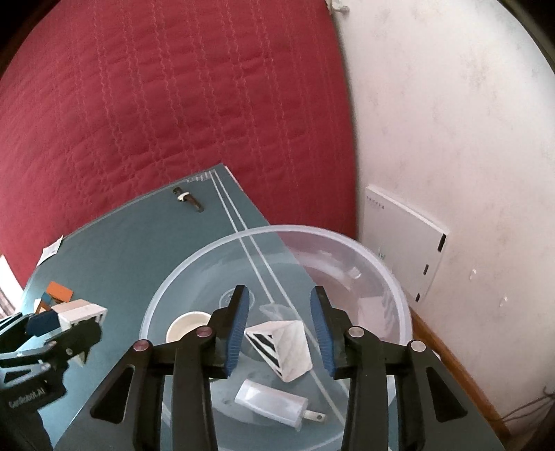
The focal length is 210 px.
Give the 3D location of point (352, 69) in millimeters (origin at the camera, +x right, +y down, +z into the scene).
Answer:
(274, -606, 573)

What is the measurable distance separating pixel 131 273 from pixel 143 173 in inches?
16.19

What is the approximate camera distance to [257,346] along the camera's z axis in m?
0.14

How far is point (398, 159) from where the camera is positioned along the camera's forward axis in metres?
0.60

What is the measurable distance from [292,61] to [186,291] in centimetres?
70.6

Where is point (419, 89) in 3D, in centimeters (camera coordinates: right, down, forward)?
(39.1, -40.5, 39.1)

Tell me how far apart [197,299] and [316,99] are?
702 mm

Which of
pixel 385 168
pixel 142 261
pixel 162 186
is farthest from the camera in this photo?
pixel 385 168

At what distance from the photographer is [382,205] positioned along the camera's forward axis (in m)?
0.75

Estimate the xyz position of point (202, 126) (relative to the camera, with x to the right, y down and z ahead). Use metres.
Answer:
(-0.222, -0.322, 0.543)

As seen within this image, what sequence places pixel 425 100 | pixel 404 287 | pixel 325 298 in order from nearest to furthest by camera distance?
pixel 325 298, pixel 425 100, pixel 404 287

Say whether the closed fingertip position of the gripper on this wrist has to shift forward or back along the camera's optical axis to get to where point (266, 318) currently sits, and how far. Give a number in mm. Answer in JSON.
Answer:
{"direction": "forward", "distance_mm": 60}

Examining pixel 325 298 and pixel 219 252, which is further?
pixel 219 252

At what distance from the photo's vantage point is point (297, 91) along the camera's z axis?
0.58 meters

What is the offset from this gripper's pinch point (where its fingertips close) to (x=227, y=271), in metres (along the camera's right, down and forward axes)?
(-0.059, 0.004, 0.109)

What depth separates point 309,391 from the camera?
13.0cm

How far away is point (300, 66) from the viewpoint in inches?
21.02

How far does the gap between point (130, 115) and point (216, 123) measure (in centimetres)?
27.4

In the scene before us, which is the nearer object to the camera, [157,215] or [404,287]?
[157,215]

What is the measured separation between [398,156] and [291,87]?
415mm

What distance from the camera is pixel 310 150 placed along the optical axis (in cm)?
70.6

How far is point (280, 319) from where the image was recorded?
0.19 metres

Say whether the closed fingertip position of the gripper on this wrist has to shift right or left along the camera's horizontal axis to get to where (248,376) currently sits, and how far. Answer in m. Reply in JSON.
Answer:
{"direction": "left", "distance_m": 0.025}

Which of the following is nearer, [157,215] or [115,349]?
[115,349]

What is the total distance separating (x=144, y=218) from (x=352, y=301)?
17.86 inches

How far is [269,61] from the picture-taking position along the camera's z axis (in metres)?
0.50

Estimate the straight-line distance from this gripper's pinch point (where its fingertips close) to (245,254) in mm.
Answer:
124
